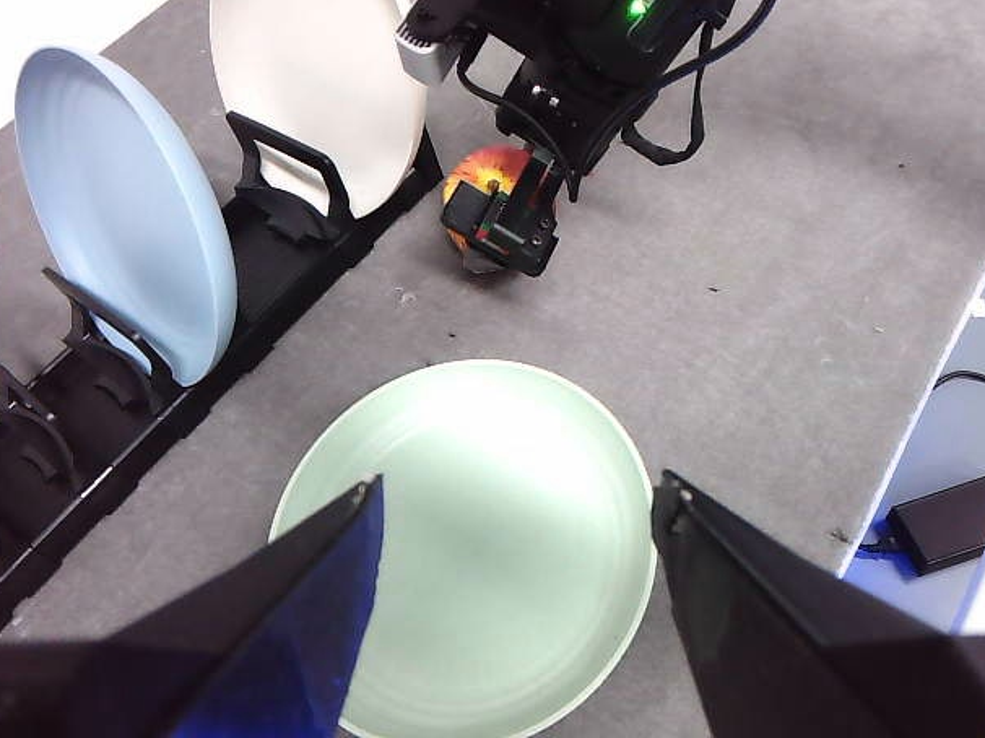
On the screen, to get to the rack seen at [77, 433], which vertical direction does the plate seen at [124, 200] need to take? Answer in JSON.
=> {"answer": "down"}
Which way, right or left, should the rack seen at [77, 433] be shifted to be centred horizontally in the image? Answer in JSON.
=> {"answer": "right"}
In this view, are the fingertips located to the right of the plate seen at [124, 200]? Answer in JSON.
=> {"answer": true}
